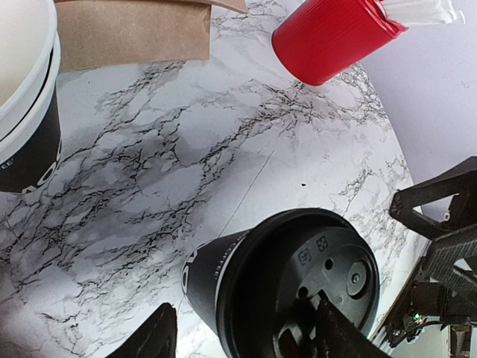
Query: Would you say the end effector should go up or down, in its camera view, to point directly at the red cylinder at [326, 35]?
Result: up
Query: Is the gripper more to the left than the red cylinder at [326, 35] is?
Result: Yes.
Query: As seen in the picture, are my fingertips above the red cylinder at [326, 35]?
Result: No.
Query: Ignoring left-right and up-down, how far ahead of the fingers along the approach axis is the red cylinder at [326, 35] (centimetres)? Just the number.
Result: 22.9
